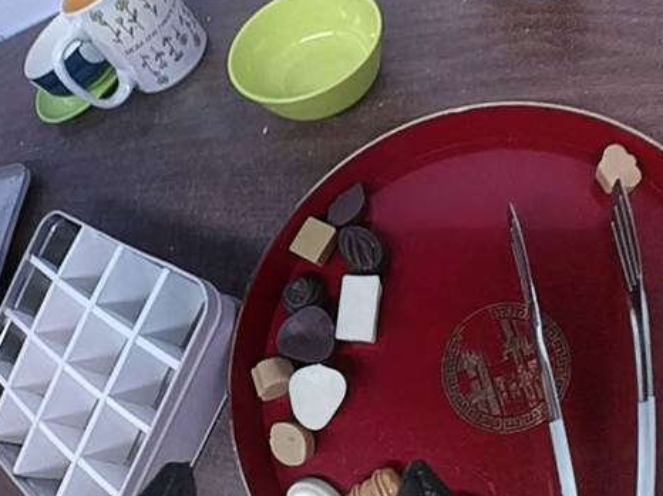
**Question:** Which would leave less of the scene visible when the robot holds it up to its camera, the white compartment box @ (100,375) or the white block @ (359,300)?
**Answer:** The white compartment box.

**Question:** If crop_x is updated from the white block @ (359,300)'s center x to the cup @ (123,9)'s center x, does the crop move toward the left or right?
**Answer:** Left.

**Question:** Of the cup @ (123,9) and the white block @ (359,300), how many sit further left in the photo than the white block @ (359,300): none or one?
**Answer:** One.

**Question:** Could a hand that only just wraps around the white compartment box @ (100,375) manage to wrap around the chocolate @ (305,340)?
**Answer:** Yes.

